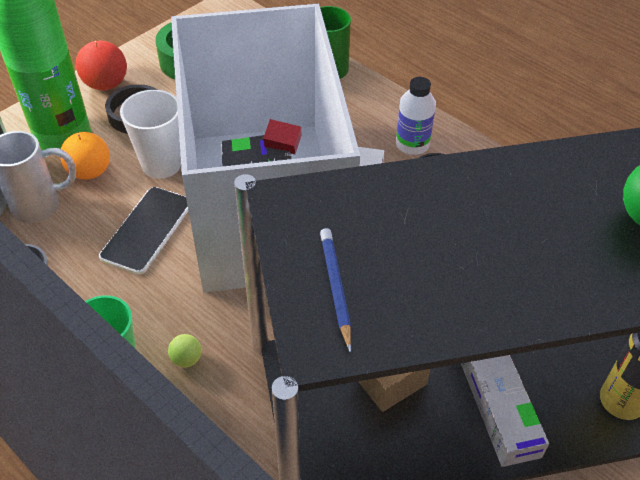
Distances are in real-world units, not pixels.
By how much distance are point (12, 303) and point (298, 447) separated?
27.1 cm

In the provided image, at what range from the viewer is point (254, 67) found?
1149 millimetres

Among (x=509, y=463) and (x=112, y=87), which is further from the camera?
(x=112, y=87)

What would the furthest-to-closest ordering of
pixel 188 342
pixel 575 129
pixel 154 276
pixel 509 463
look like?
1. pixel 575 129
2. pixel 154 276
3. pixel 188 342
4. pixel 509 463

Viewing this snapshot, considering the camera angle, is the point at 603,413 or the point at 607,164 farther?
the point at 603,413

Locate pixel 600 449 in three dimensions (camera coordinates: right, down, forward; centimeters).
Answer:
(31.6, 23.6, 90.1)

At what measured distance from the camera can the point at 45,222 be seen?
1126 mm

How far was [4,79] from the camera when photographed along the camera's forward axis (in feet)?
7.782

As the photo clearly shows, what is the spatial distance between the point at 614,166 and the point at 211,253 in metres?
0.479

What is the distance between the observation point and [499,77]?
2392mm

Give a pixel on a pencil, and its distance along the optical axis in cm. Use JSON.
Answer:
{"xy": [336, 286], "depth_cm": 68.0}

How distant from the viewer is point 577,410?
0.932 meters

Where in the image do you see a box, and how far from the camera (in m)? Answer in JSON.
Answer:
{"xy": [506, 410], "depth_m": 0.889}

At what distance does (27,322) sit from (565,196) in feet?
1.614

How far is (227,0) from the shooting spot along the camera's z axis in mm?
1477

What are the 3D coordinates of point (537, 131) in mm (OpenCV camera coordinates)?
(609, -304, 2240)

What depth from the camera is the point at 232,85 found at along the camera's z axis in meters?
1.167

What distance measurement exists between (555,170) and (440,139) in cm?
46.7

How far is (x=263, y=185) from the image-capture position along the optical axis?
2.520 ft
